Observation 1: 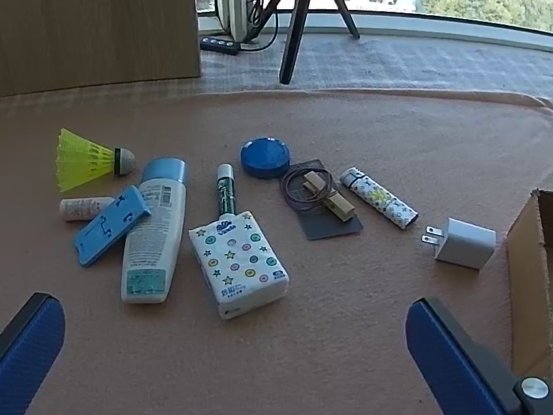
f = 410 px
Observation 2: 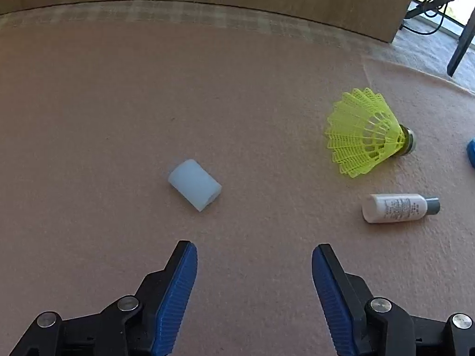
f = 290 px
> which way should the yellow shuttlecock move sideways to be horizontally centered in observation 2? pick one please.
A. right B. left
B
